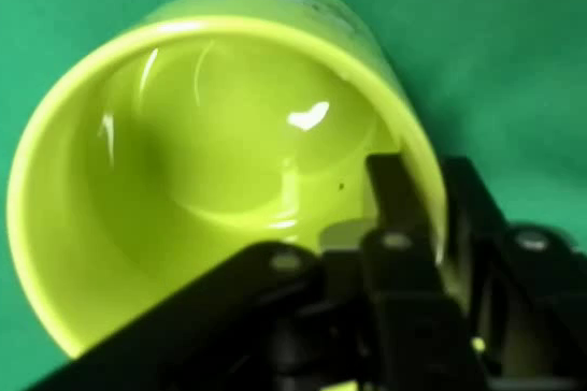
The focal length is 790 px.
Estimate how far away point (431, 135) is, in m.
0.25
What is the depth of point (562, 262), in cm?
12.2
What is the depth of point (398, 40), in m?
0.24
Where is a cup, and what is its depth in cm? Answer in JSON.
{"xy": [203, 134], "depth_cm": 22.6}
